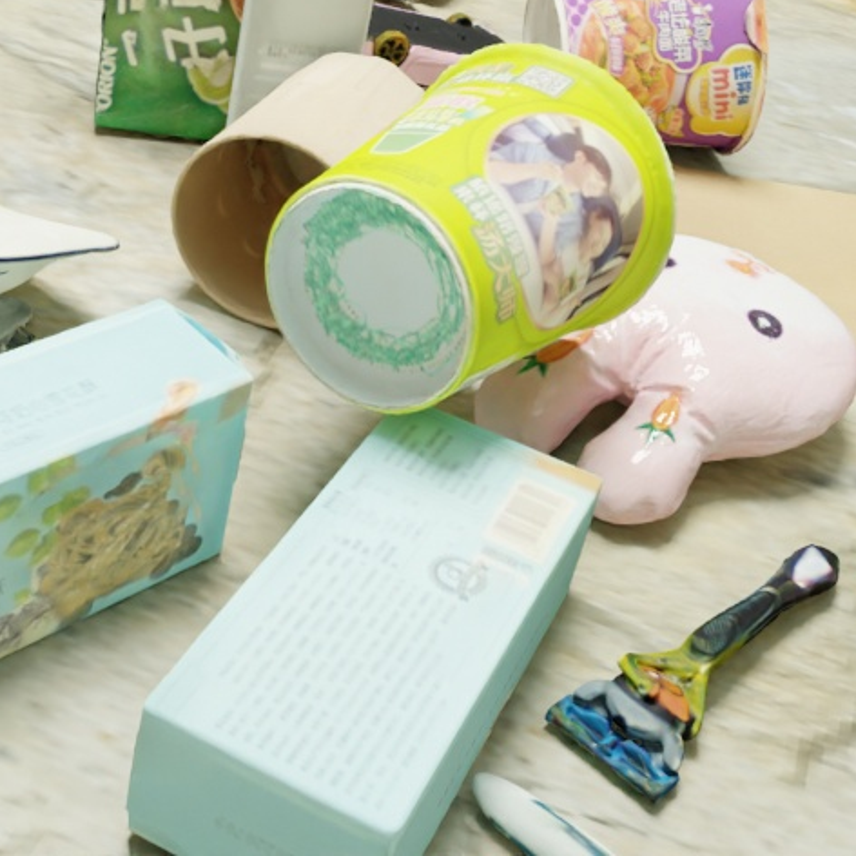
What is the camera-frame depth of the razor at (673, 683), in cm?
54.2
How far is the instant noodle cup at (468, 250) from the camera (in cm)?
56.9
